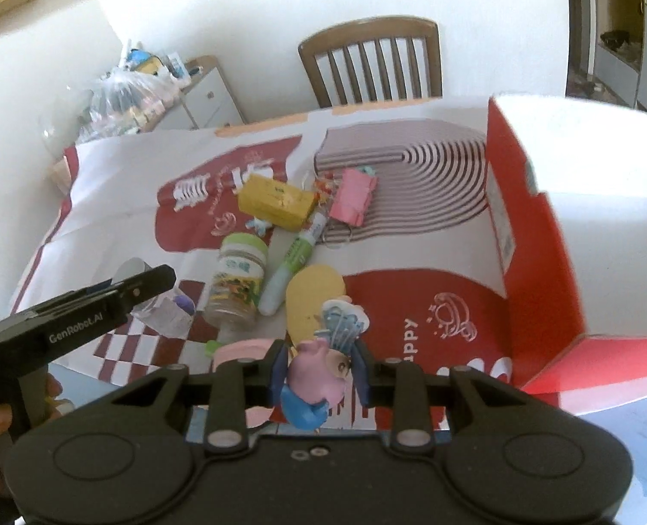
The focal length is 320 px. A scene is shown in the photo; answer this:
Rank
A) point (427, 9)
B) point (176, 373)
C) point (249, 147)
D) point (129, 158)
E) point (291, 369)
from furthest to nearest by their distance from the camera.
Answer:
point (427, 9) > point (129, 158) > point (249, 147) > point (291, 369) > point (176, 373)

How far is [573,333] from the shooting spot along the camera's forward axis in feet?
0.34

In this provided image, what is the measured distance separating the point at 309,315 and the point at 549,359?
0.17 m

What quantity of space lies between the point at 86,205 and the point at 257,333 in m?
0.60

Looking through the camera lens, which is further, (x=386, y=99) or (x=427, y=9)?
(x=386, y=99)

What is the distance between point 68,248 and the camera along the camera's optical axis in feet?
1.58

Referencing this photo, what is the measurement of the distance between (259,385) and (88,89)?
943 mm

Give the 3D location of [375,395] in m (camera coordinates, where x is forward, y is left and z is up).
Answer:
(0.093, -0.016, -0.042)

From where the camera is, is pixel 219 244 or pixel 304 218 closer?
pixel 304 218

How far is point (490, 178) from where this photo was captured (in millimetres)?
255

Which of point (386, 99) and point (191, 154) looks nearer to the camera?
point (191, 154)

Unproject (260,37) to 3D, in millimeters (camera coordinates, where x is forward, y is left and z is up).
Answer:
(882, 213, 775)

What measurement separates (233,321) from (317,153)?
22.7 centimetres

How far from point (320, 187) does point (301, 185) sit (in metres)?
0.05

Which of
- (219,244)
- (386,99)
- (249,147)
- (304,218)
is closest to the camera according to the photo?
(304,218)

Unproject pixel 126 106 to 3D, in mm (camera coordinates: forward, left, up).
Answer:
(657, 519, 421)

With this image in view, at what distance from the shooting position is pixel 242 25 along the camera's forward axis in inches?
33.30

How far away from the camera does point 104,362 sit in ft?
0.96

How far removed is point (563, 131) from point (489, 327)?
0.639 feet

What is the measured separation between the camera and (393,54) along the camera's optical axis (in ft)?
2.91

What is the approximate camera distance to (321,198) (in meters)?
0.31

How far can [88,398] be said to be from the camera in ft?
0.89

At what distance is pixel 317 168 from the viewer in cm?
36.7
